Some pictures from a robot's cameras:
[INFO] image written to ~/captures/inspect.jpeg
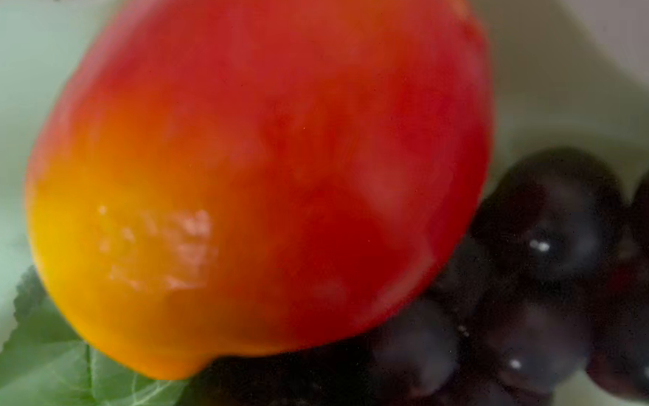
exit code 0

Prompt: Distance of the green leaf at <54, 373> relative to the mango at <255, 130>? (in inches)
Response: About 3.7 in, straight-line.

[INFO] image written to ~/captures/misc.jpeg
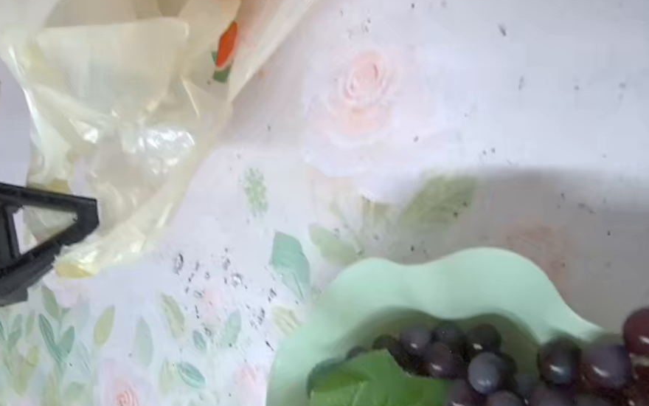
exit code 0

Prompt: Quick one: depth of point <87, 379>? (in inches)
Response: Roughly 19.8 in from the viewpoint.

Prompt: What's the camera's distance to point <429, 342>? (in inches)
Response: Looks like 10.8 in.

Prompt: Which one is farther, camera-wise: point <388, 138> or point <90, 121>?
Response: Point <388, 138> is the more distant one.

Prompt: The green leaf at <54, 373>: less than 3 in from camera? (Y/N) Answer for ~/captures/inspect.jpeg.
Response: N

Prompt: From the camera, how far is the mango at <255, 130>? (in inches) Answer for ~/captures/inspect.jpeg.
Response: Roughly 2.0 in from the viewpoint.

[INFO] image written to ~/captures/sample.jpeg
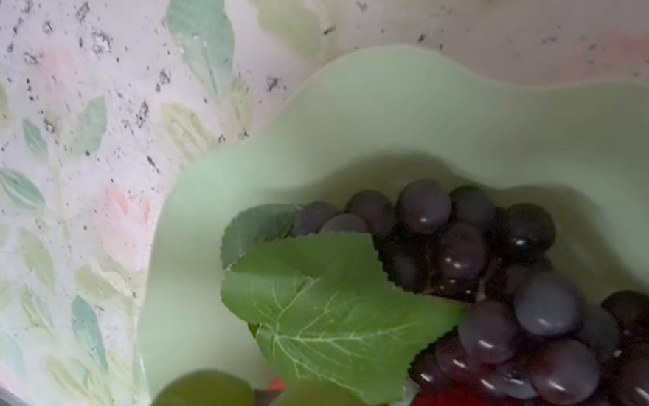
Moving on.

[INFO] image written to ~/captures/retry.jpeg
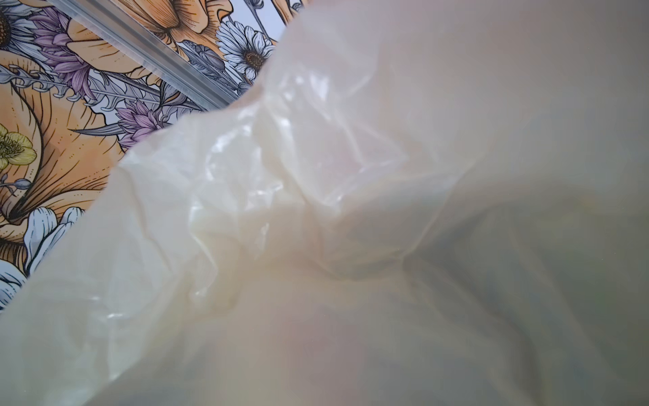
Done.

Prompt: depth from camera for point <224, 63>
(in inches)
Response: The camera is 15.1 in from point <224, 63>.

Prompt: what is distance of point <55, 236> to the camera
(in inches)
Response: It's 14.7 in away.

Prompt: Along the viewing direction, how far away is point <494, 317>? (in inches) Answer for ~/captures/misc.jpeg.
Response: 10.7 in or so.

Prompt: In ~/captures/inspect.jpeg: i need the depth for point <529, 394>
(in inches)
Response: About 3.4 in from the camera.

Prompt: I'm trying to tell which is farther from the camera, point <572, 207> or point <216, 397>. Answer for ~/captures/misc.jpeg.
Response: Point <216, 397> lies farther out.

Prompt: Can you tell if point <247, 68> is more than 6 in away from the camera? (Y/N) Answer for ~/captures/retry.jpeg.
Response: Y

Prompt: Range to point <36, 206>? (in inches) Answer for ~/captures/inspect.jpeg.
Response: I'd estimate 2.5 in.

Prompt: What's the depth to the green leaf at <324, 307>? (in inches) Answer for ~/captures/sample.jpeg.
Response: Somewhere near 6.3 in.

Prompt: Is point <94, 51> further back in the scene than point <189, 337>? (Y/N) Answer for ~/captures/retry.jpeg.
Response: Y

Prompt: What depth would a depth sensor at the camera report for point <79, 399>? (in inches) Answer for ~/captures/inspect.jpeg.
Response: Close to 4.6 in.

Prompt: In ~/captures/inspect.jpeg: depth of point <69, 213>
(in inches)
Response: Roughly 2.3 in.

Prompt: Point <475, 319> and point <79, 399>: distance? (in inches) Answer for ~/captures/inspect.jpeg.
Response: About 3.8 in, straight-line.

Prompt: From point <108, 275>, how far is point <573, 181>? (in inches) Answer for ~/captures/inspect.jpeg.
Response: Estimated: 2.6 in.

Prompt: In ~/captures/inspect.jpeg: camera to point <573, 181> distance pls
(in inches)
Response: About 3.0 in.

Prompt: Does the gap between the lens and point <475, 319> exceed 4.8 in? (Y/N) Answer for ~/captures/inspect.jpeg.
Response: N

